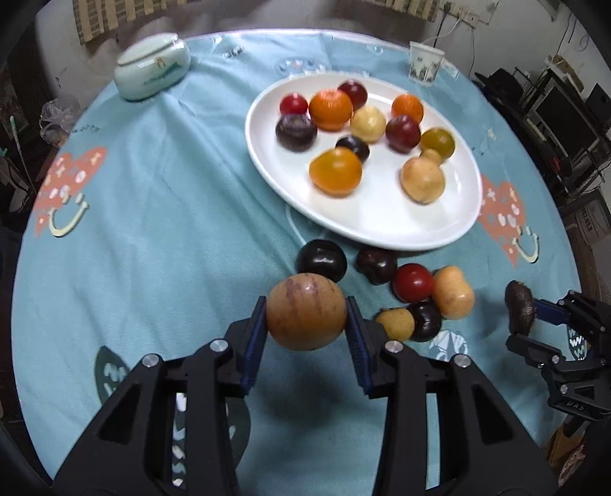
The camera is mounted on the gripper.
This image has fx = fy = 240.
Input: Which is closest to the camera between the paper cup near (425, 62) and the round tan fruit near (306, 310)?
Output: the round tan fruit
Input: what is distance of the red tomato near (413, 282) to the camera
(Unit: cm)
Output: around 15.6 centimetres
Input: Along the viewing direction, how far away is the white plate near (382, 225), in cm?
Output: around 19.0 centimetres
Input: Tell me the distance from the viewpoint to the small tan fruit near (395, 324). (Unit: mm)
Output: around 145 millimetres
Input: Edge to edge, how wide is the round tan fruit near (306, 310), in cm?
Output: around 3.7 centimetres
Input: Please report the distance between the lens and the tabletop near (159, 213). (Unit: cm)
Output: around 17.9 centimetres
